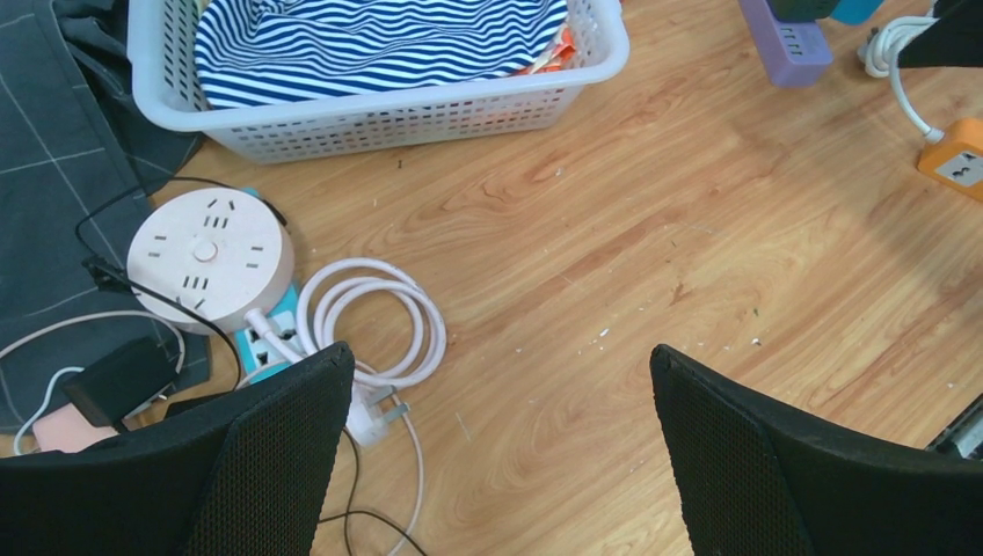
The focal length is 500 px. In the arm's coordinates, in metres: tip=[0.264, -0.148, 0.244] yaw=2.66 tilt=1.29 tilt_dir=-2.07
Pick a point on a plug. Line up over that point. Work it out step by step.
Plug: at (366, 423)
Spot straight below the gripper: (480, 437)
Offset right in the picture: about -0.072 m
Offset up in the picture: about 0.000 m
Picture right, in the arm's axes = (cos(yaw), sin(yaw)) = (cos(2.66), sin(2.66)) = (-0.886, 0.463)
Picture up, in the arm's axes = (-sin(yaw), cos(yaw)) = (-0.463, -0.886)
Move = offset right * picture right + offset up * picture up = -0.072 * (-0.886, 0.463) + 0.000 * (-0.463, -0.886) = (0.064, -0.033) m
Target = tip + move = (0.264, -0.148) + (0.064, -0.033) = (0.328, -0.181) m
Distance to move = sqrt(0.064^2 + (-0.033)^2) = 0.072 m
Lined up to begin with (within 0.02 m)? 0.072 >= 0.02, so no
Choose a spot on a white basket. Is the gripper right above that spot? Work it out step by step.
White basket: at (363, 122)
Spot straight below the gripper: (480, 437)
Offset right in the picture: about -0.096 m
Offset up in the picture: about 0.214 m
Picture right, in the arm's axes = (cos(yaw), sin(yaw)) = (cos(2.66), sin(2.66)) = (-0.886, 0.463)
Picture up, in the arm's axes = (-sin(yaw), cos(yaw)) = (-0.463, -0.886)
Move = offset right * picture right + offset up * picture up = -0.096 * (-0.886, 0.463) + 0.214 * (-0.463, -0.886) = (-0.014, -0.234) m
Target = tip + move = (0.264, -0.148) + (-0.014, -0.234) = (0.250, -0.382) m
Distance to move = sqrt((-0.014)^2 + (-0.234)^2) = 0.234 m
Lined up (within 0.02 m)? 0.234 >= 0.02, so no
